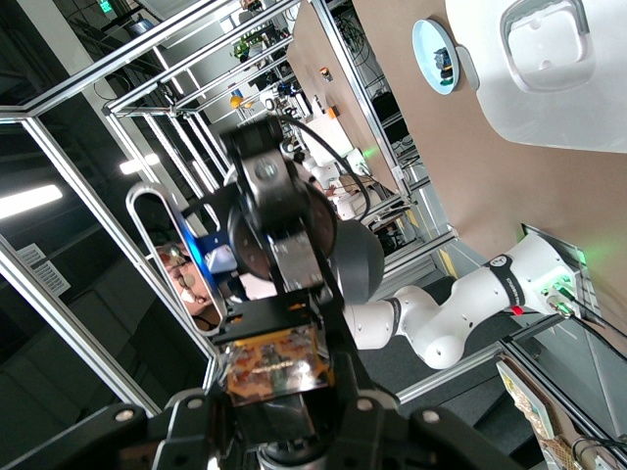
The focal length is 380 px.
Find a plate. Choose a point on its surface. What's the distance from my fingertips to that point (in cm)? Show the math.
Where the fingertips would meet: at (290, 374), depth ≈ 16.4 cm
Plate: at (429, 38), depth ≈ 89.2 cm
Ahead = object depth - fingertip depth = 89.2 - 16.4 = 72.8 cm
Right of the fingertips ≈ 28.0 cm
Down from the fingertips ≈ -53.0 cm
Total distance = √(ahead² + right² + down²) = √(72.8² + 28.0² + (-53.0)²) = 94.3 cm
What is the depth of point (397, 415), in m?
0.12
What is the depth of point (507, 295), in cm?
86.2
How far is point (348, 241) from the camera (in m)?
0.36
